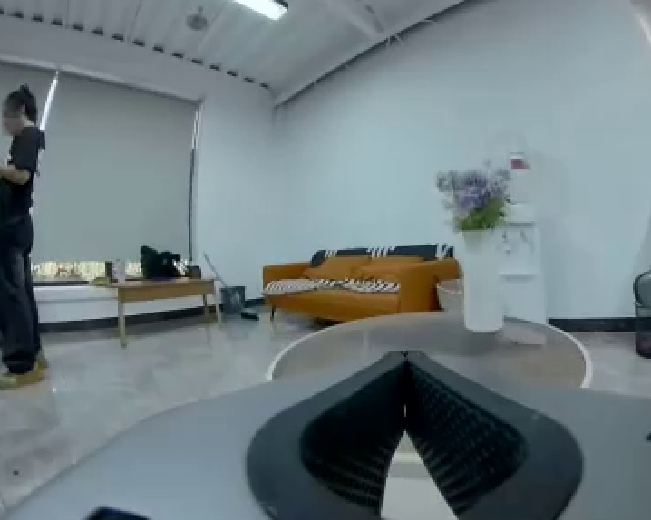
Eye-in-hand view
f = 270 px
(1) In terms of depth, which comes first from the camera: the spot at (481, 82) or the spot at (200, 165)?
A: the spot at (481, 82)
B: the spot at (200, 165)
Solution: A
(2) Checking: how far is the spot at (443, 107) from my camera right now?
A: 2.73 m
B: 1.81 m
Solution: B
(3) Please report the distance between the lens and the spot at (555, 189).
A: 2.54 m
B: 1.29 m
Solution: B
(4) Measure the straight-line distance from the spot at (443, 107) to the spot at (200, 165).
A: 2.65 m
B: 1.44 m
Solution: A
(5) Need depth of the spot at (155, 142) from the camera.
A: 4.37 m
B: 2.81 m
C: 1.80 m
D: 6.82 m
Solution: B
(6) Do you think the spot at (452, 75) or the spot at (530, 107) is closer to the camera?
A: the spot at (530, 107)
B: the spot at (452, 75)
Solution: A
